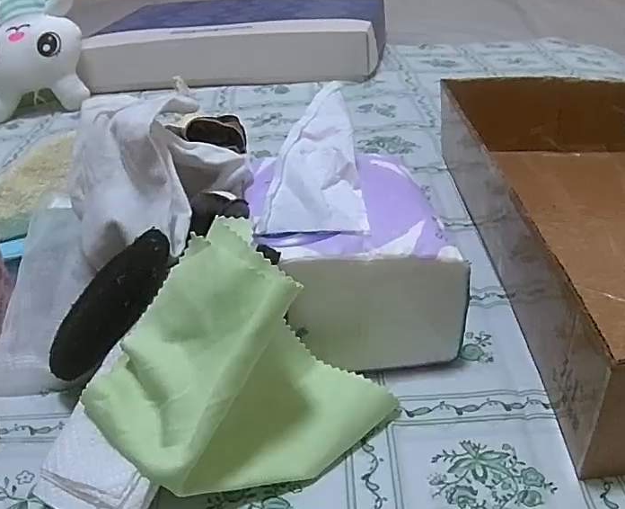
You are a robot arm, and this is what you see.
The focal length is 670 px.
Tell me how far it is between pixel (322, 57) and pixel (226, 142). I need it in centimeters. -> 34.5 centimetres.
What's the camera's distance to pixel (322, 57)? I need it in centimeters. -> 70.2 centimetres.
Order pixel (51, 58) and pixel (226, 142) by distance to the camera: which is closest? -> Pixel (226, 142).
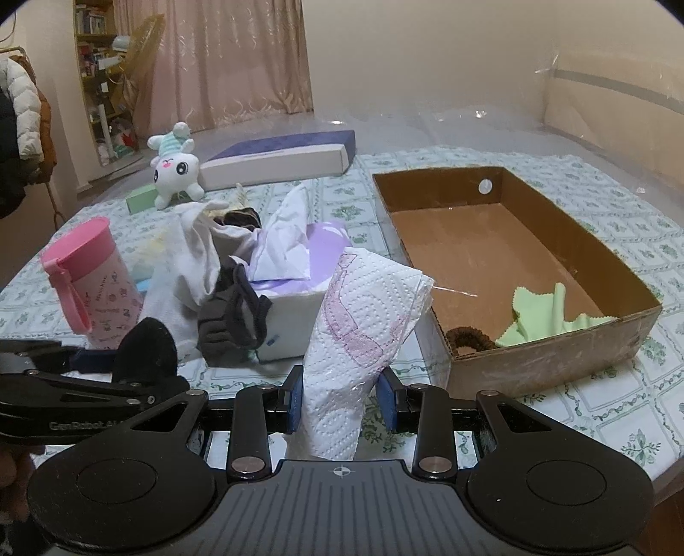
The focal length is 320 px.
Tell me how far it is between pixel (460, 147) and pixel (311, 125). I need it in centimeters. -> 76.0 centimetres.
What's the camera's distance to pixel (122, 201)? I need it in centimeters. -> 73.9 centimetres.
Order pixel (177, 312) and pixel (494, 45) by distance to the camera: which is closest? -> Pixel (177, 312).
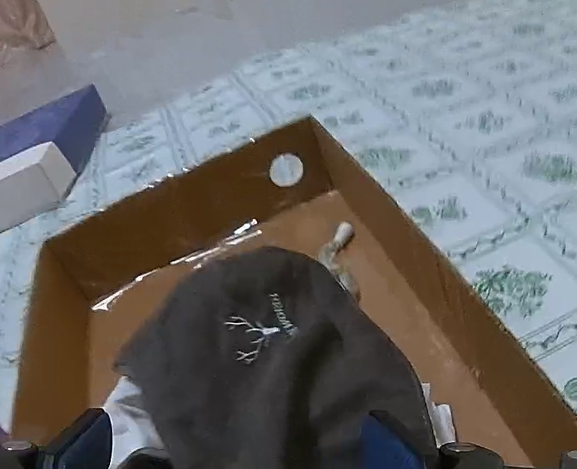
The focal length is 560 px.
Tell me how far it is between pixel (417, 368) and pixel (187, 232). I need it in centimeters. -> 20.1 centimetres.
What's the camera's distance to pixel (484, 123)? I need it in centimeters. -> 44.9 centimetres.
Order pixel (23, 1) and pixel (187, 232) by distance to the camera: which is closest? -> Pixel (187, 232).
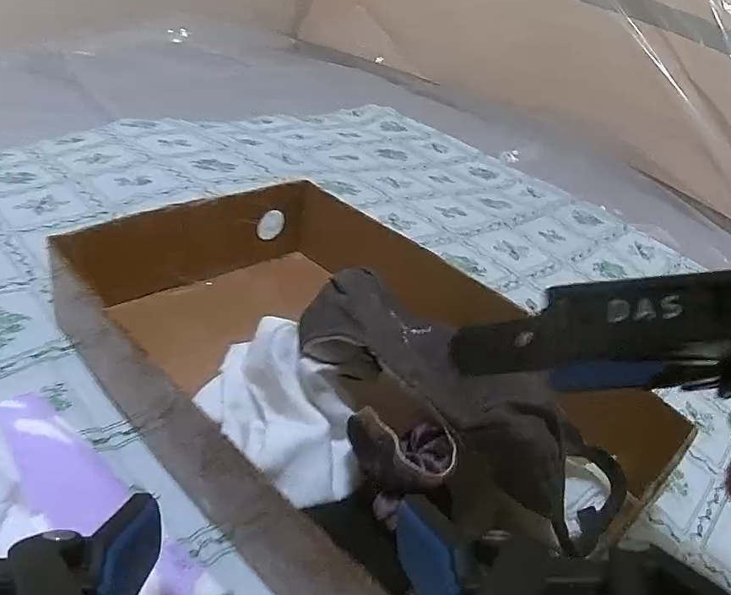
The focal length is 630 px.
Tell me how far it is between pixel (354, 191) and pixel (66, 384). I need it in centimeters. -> 42.3 centimetres.
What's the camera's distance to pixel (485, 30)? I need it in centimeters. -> 132.4 centimetres.
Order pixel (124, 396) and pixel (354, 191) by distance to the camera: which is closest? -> Pixel (124, 396).
